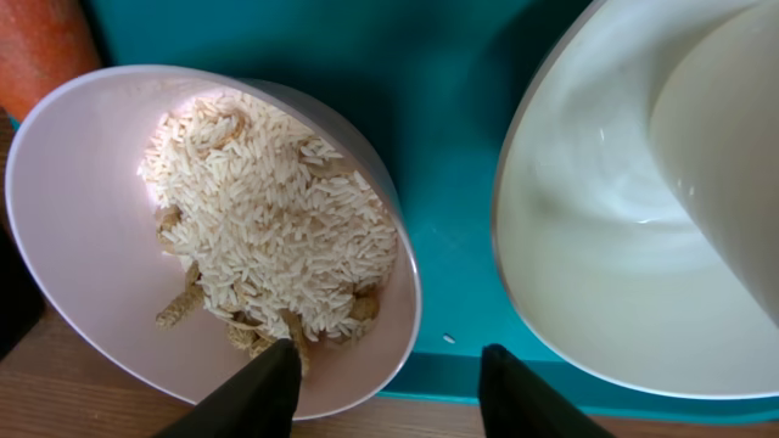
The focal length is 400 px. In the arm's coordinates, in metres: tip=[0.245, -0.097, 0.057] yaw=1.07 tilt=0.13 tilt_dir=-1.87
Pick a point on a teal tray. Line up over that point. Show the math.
Teal tray: at (420, 66)
Going straight down, the gripper lands at: (402, 278)
Offset right in the image ≈ 0.001 m
Offset up in the image ≈ 0.060 m
Image right, in the arm's axes = (cos(yaw), sin(yaw)) = (cos(1.07), sin(1.07)) = (0.480, 0.877)
Image up, in the arm's axes = (-sin(yaw), cos(yaw)) = (-0.877, 0.480)
Move = offset right · image right + offset up · image up = 0.001 · (0.480, 0.877) + 0.060 · (-0.877, 0.480) = (-0.052, 0.030) m
Goal = tip + move = (0.245, -0.097) + (-0.052, 0.030) = (0.193, -0.067) m
Distance to move = √((-0.052)² + 0.030²) = 0.060 m
Lined up already (within 0.02 m)? 0.060 ≥ 0.02, so no
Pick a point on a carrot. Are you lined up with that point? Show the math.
Carrot: at (46, 48)
Going straight down, the gripper lands at: (402, 278)
Offset right in the image ≈ -0.102 m
Offset up in the image ≈ 0.066 m
Image right, in the arm's axes = (cos(yaw), sin(yaw)) = (cos(1.07), sin(1.07)) = (0.480, 0.877)
Image up, in the arm's axes = (-sin(yaw), cos(yaw)) = (-0.877, 0.480)
Move = offset right · image right + offset up · image up = -0.102 · (0.480, 0.877) + 0.066 · (-0.877, 0.480) = (-0.107, -0.058) m
Goal = tip + move = (0.245, -0.097) + (-0.107, -0.058) = (0.138, -0.155) m
Distance to move = √((-0.107)² + (-0.058)²) = 0.122 m
Lined up (within 0.02 m)? 0.122 ≥ 0.02, so no
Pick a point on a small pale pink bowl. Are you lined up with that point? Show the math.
Small pale pink bowl: at (110, 280)
Going straight down, the gripper lands at: (402, 278)
Offset right in the image ≈ -0.103 m
Offset up in the image ≈ -0.008 m
Image right, in the arm's axes = (cos(yaw), sin(yaw)) = (cos(1.07), sin(1.07)) = (0.480, 0.877)
Image up, in the arm's axes = (-sin(yaw), cos(yaw)) = (-0.877, 0.480)
Move = offset right · image right + offset up · image up = -0.103 · (0.480, 0.877) + (-0.008) · (-0.877, 0.480) = (-0.042, -0.094) m
Goal = tip + move = (0.245, -0.097) + (-0.042, -0.094) = (0.203, -0.191) m
Distance to move = √((-0.042)² + (-0.094)²) = 0.103 m
Lined up (within 0.02 m)? 0.103 ≥ 0.02, so no
